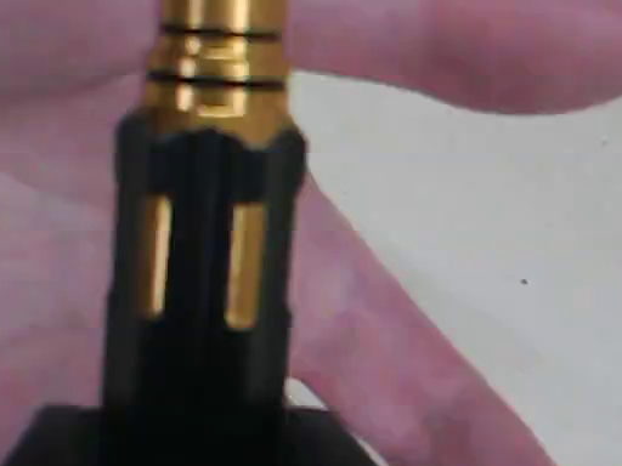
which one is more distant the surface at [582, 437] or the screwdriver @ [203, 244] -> Farther: the surface at [582, 437]
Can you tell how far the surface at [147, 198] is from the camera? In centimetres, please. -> 10.2 cm or so.
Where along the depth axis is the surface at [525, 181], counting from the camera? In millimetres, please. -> It's 295 mm away.
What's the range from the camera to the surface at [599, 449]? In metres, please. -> It's 0.285 m away.
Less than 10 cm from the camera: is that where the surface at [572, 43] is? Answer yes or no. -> No
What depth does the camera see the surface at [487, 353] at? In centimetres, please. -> About 28.3 cm from the camera.
